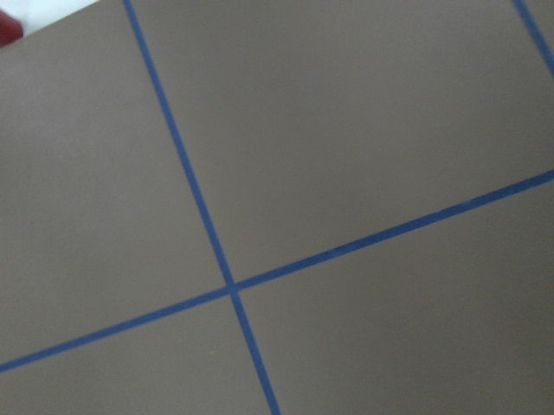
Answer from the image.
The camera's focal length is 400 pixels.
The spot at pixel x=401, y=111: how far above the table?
about 0.0 cm
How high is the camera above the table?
about 43.4 cm
